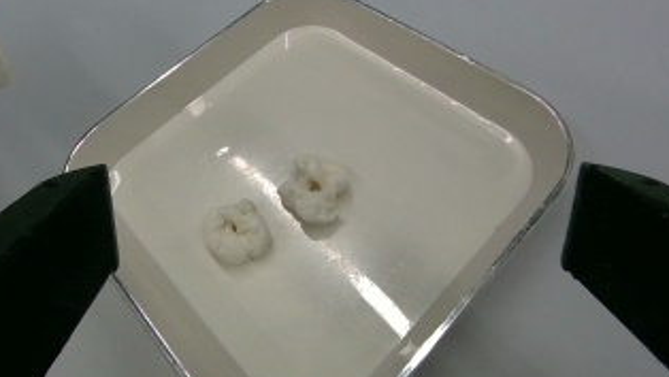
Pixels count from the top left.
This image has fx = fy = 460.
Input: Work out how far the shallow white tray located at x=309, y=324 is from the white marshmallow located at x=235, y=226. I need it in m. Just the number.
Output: 0.042
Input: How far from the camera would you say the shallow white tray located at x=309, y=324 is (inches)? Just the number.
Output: 5.9
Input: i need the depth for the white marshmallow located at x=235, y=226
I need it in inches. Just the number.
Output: 6.5
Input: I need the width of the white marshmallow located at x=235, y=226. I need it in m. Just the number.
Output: 0.023
